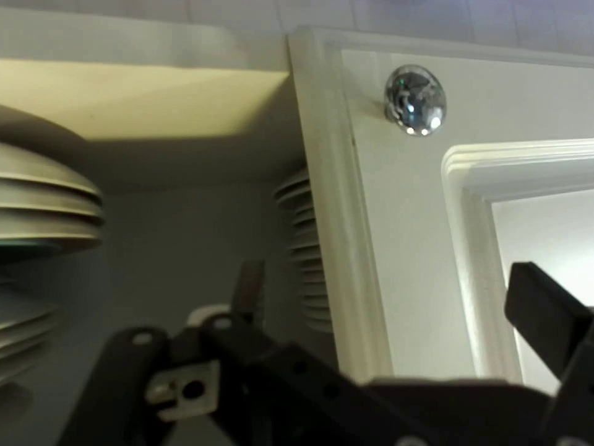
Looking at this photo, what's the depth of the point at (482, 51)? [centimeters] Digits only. 23.0
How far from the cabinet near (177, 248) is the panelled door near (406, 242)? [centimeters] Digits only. 31.0
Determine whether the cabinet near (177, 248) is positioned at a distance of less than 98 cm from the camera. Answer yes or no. Yes.
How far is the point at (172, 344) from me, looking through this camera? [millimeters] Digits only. 114
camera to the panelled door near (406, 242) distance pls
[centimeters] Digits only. 19.2
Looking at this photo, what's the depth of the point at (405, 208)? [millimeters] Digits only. 194
